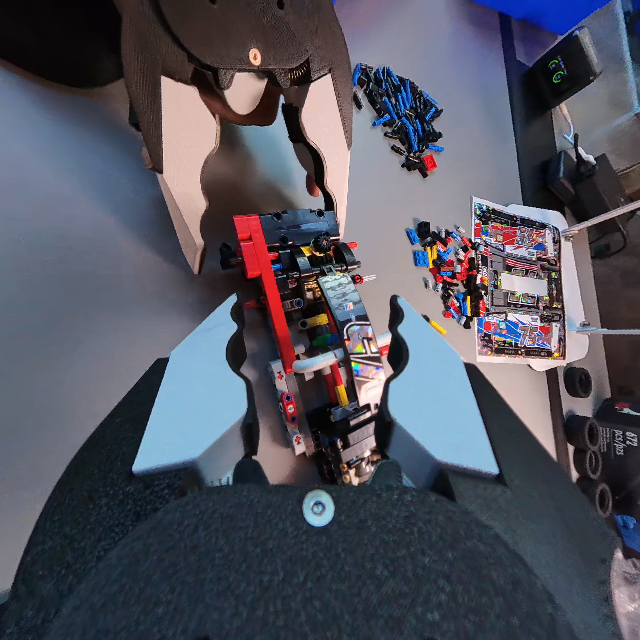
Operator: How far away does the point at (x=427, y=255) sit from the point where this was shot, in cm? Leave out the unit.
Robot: 29.0
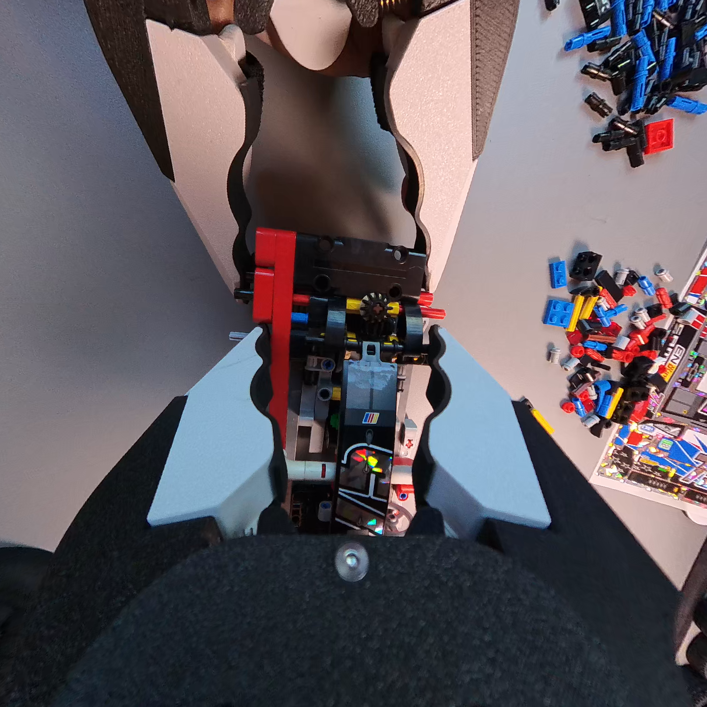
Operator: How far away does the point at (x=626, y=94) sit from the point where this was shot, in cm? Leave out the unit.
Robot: 17.4
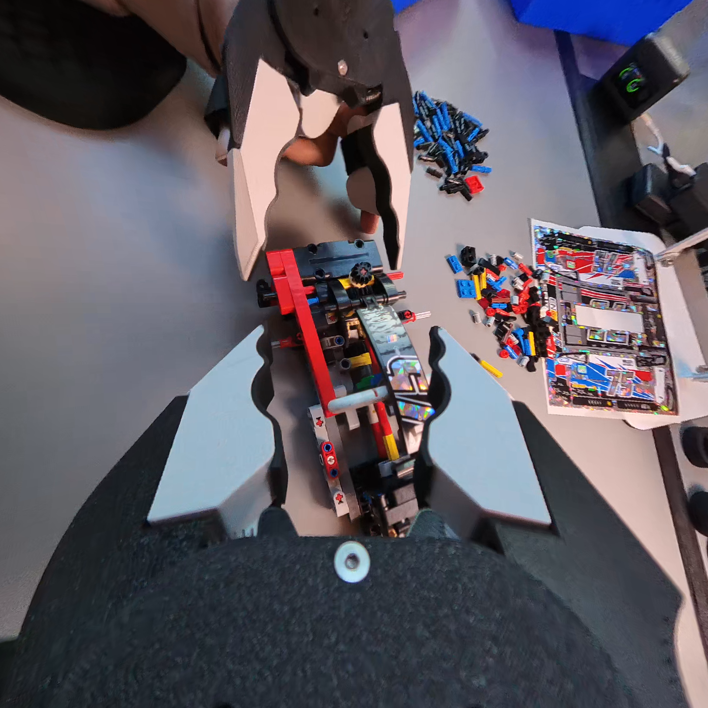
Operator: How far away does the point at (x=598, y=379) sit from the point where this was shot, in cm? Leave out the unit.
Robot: 29.7
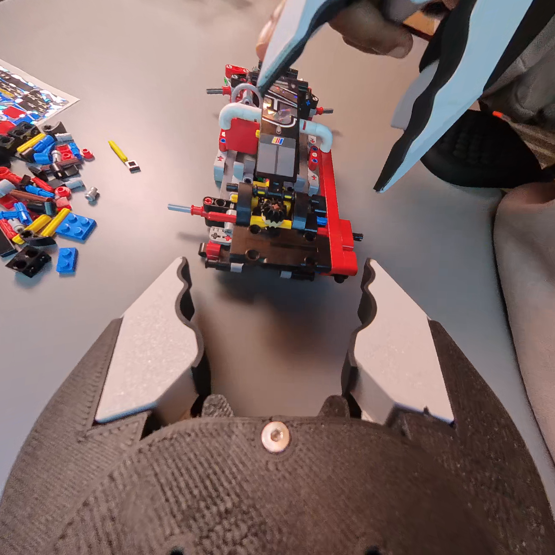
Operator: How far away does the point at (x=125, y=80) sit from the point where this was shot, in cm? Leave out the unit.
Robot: 22.7
